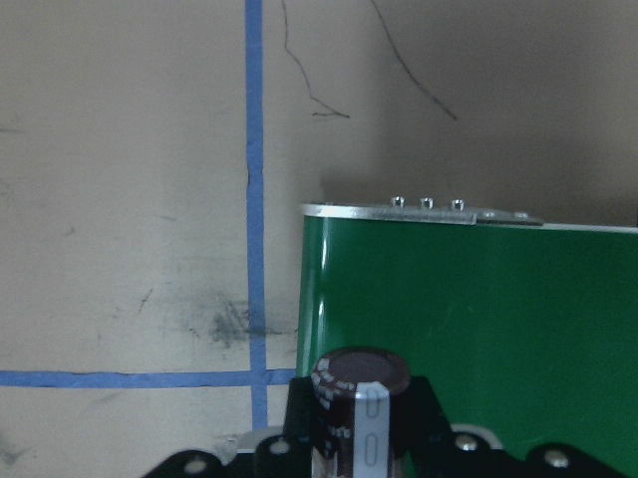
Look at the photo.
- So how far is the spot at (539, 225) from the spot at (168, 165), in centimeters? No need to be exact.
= 21
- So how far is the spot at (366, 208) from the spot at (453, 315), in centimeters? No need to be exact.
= 7
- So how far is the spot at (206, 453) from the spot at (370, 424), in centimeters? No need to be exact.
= 5
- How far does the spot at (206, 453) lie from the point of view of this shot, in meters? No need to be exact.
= 0.11
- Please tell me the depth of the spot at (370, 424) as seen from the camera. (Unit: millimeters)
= 131
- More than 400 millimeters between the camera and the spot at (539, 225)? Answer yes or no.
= No
